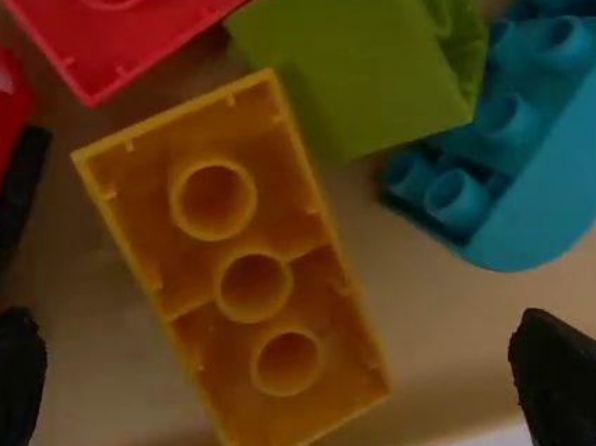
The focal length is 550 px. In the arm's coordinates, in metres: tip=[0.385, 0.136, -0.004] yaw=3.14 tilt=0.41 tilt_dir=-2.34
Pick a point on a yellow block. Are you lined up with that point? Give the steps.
Yellow block: pixel (252, 285)
Where the gripper would land: (273, 341)
Error right in the picture ~ -0.003 m
Error up in the picture ~ 0.011 m
Picture right, in the arm's axes = (cos(yaw), sin(yaw)) = (cos(3.14), sin(3.14)) = (-1.000, 0.002)
Picture up, in the arm's axes = (-sin(yaw), cos(yaw)) = (-0.002, -1.000)
Move = error right * picture right + error up * picture up = -0.003 * (-1.000, 0.002) + 0.011 * (-0.002, -1.000) = (0.003, -0.011) m
New position = tip + move = (0.385, 0.136) + (0.003, -0.011) = (0.388, 0.125) m
Distance to move = sqrt(0.003**2 + (-0.011)**2) = 0.011 m
Lined up (within 0.02 m)? 0.011 < 0.02, so yes
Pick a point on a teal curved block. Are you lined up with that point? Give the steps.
Teal curved block: pixel (553, 97)
Where the gripper would land: (273, 341)
Error right in the picture ~ 0.046 m
Error up in the picture ~ 0.042 m
Picture right, in the arm's axes = (cos(yaw), sin(yaw)) = (cos(3.14), sin(3.14)) = (-1.000, 0.002)
Picture up, in the arm's axes = (-sin(yaw), cos(yaw)) = (-0.002, -1.000)
Move = error right * picture right + error up * picture up = 0.046 * (-1.000, 0.002) + 0.042 * (-0.002, -1.000) = (-0.046, -0.042) m
New position = tip + move = (0.385, 0.136) + (-0.046, -0.042) = (0.339, 0.094) m
Distance to move = sqrt((-0.046)**2 + (-0.042)**2) = 0.062 m
Lined up (within 0.02 m)? 0.062 >= 0.02, so no
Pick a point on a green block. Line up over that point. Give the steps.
Green block: pixel (364, 41)
Where the gripper would land: (273, 341)
Error right in the picture ~ 0.013 m
Error up in the picture ~ 0.052 m
Picture right, in the arm's axes = (cos(yaw), sin(yaw)) = (cos(3.14), sin(3.14)) = (-1.000, 0.002)
Picture up, in the arm's axes = (-sin(yaw), cos(yaw)) = (-0.002, -1.000)
Move = error right * picture right + error up * picture up = 0.013 * (-1.000, 0.002) + 0.052 * (-0.002, -1.000) = (-0.013, -0.052) m
New position = tip + move = (0.385, 0.136) + (-0.013, -0.052) = (0.372, 0.084) m
Distance to move = sqrt((-0.013)**2 + (-0.052)**2) = 0.054 m
Lined up already (within 0.02 m)? 0.054 >= 0.02, so no
